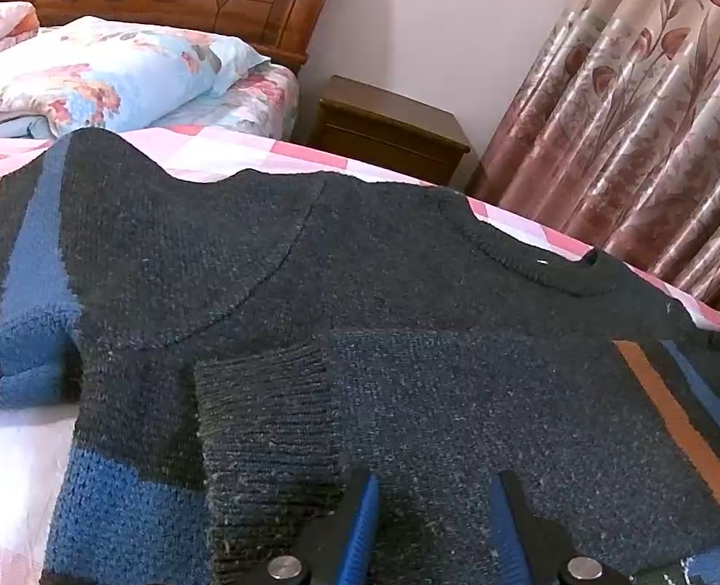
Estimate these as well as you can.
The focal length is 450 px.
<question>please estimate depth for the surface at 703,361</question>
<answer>about 237 millimetres</answer>
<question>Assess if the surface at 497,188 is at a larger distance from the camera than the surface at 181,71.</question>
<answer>yes</answer>
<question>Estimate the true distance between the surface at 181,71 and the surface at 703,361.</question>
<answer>about 914 millimetres</answer>
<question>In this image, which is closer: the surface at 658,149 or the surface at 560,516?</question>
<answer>the surface at 560,516</answer>
